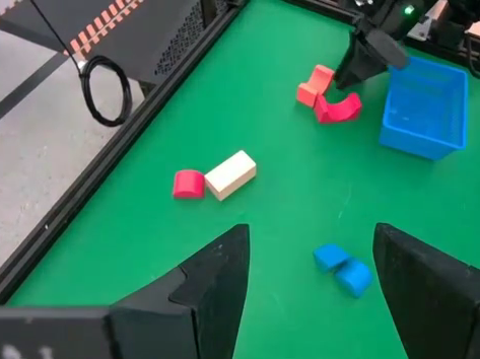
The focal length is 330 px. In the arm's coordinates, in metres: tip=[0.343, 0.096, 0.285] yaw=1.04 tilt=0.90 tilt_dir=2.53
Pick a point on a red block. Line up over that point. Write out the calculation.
Red block: at (190, 177)
Spot straight below the gripper: (264, 339)
Error right in the image ≈ -0.098 m
Error up in the image ≈ 0.178 m
Image right, in the arm's axes = (cos(yaw), sin(yaw)) = (cos(1.04), sin(1.04)) = (0.506, 0.862)
Image up, in the arm's axes = (-sin(yaw), cos(yaw)) = (-0.862, 0.506)
Move = error right × image right + error up × image up = -0.098 × (0.506, 0.862) + 0.178 × (-0.862, 0.506) = (-0.203, 0.006) m
Goal = tip + move = (0.343, 0.096) + (-0.203, 0.006) = (0.140, 0.102) m
Length of the move = √((-0.203)² + 0.006²) = 0.203 m
Already lined up (within 0.02 m)? 0.203 ≥ 0.02, so no
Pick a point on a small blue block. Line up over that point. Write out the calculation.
Small blue block: at (354, 274)
Spot straight below the gripper: (264, 339)
Error right in the image ≈ 0.099 m
Error up in the image ≈ 0.066 m
Image right, in the arm's axes = (cos(yaw), sin(yaw)) = (cos(1.04), sin(1.04)) = (0.506, 0.862)
Image up, in the arm's axes = (-sin(yaw), cos(yaw)) = (-0.862, 0.506)
Move = error right × image right + error up × image up = 0.099 × (0.506, 0.862) + 0.066 × (-0.862, 0.506) = (-0.007, 0.119) m
Goal = tip + move = (0.343, 0.096) + (-0.007, 0.119) = (0.336, 0.215) m
Length of the move = √((-0.007)² + 0.119²) = 0.119 m
Already lined up (within 0.02 m)? 0.119 ≥ 0.02, so no
